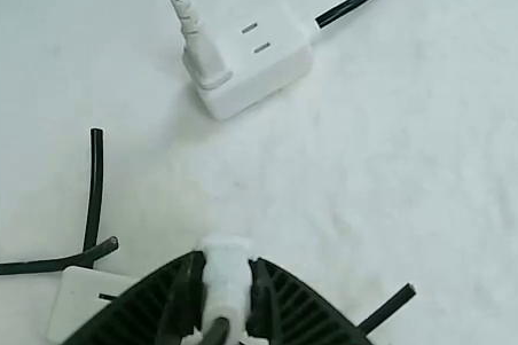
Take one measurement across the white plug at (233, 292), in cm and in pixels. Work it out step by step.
Physical span ≈ 1.1 cm
Endpoints: (204, 292), (250, 292)
Span in the image = 250 − 204 = 46 px
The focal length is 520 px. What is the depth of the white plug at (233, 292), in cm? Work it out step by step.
Distance from the camera = focal length × physical span / span in the image = 520 × 1.1 / 46 = 12.4 cm
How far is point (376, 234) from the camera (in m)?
0.187
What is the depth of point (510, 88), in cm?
19.1
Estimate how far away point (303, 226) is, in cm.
19.6
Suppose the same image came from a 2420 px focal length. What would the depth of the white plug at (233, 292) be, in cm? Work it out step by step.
Distance from the camera = focal length × physical span / span in the image = 2420 × 1.1 / 46 = 57.9 cm
